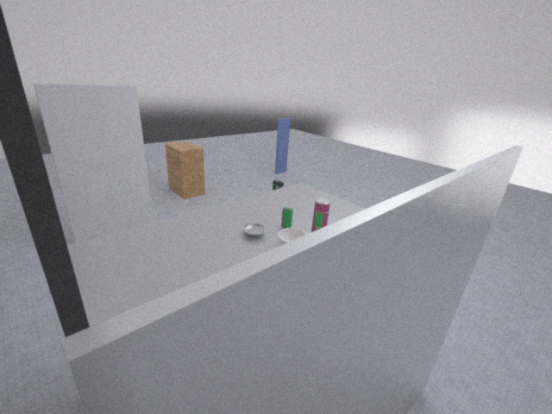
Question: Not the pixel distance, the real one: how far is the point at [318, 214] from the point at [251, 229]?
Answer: approximately 24.7 cm

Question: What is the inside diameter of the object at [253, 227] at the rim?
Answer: approximately 7.5 cm

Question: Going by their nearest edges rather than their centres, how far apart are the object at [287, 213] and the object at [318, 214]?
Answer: approximately 7.8 cm

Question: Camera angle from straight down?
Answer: approximately 65 degrees

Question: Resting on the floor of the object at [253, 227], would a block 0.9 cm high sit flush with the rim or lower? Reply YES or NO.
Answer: YES

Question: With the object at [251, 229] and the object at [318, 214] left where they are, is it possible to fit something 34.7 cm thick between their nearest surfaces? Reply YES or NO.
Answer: NO

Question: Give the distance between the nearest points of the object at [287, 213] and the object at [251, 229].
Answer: approximately 7.2 cm

